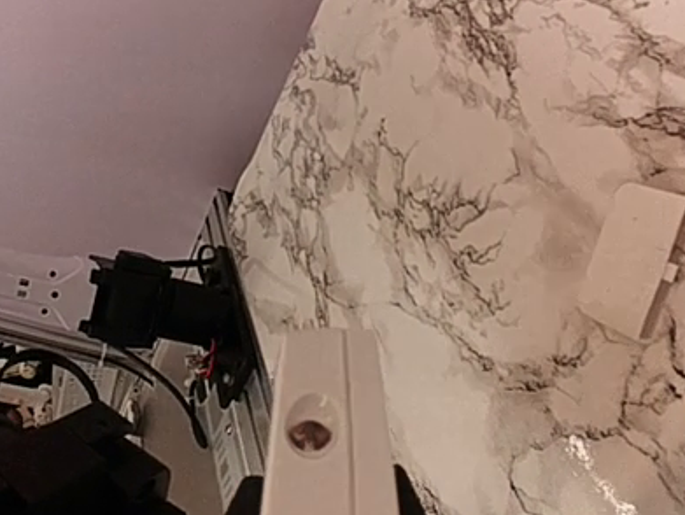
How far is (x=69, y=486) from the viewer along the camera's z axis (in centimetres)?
13.3

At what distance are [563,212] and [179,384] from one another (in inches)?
21.57

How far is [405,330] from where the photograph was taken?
13.53 inches

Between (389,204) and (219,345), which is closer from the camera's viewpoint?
(389,204)

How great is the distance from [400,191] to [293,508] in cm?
32.9

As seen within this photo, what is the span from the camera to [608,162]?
0.786 feet

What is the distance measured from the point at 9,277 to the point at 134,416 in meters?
0.43

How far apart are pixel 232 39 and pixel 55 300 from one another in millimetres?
356

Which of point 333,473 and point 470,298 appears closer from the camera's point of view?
point 333,473

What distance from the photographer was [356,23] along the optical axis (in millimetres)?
507

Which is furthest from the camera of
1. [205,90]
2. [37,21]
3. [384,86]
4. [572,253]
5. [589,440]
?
[205,90]

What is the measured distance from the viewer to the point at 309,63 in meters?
0.59

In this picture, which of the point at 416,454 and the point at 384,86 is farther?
the point at 384,86

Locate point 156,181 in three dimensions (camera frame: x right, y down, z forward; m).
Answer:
(-0.231, -0.093, 0.723)

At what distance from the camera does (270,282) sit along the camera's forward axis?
0.54 m

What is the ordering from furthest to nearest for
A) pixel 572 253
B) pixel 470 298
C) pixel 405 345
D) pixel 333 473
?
pixel 405 345
pixel 470 298
pixel 572 253
pixel 333 473

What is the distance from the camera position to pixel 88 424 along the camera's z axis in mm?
154

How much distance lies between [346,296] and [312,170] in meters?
0.15

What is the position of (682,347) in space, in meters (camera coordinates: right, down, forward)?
(0.121, 0.034, 0.191)

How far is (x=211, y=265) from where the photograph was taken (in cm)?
65.5

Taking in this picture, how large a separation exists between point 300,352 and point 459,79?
0.982ft

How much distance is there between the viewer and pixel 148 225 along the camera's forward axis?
75.5 centimetres

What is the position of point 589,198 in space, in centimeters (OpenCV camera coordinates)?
(10.7, -2.3, 24.5)
